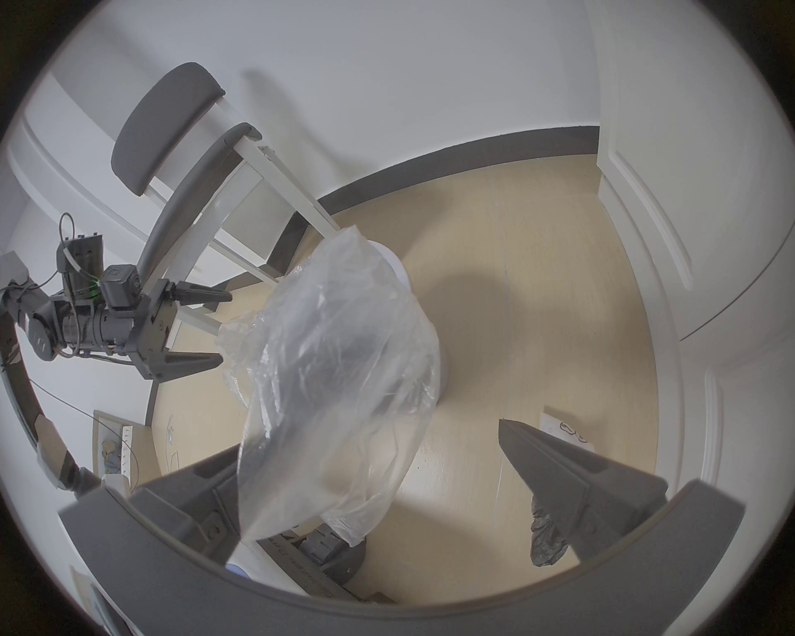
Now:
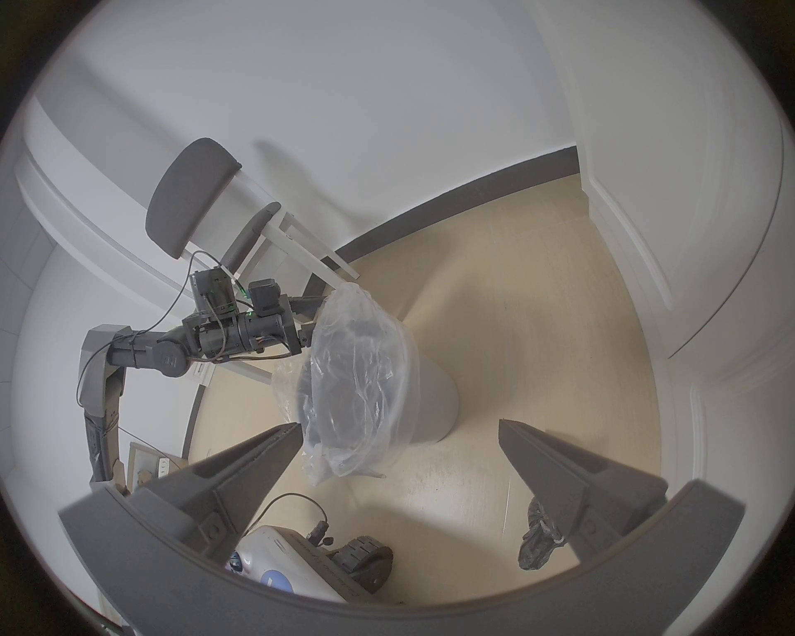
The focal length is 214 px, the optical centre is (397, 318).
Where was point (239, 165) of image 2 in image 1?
[222, 92]
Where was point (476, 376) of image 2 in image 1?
[469, 343]
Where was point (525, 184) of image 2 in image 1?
[533, 154]
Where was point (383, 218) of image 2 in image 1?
[374, 167]
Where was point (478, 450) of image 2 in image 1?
[467, 425]
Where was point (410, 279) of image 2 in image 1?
[398, 235]
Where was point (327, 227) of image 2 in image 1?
[310, 171]
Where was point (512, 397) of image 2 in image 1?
[509, 369]
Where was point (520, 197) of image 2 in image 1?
[526, 166]
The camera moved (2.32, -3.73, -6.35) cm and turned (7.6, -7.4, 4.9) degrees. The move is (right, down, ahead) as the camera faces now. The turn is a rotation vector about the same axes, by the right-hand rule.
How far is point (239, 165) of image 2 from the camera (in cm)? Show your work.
In image 1: (222, 92)
Lens distortion: too large to triangulate
Depth by eye: about 46.6 cm
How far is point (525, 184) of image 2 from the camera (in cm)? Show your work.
In image 1: (533, 154)
Lens distortion: too large to triangulate
Depth by eye: about 54.1 cm
